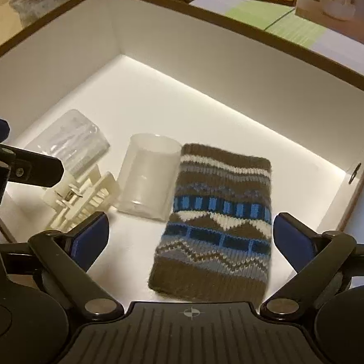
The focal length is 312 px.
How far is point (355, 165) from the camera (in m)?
0.261
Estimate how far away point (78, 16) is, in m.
0.332
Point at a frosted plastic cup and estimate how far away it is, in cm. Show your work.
Location: (146, 179)
Edges: (139, 217), (156, 134)
Apparent span = sqrt((156 - 139)**2 + (217 - 134)**2) = 85 px
Actual span ~ 8.0 cm
Distance from the camera = focal length * actual span / apparent span = 312 * 8.0 / 85 = 29.4 cm
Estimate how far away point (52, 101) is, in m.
0.365
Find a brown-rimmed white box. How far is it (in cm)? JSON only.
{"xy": [233, 25], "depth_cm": 26.2}
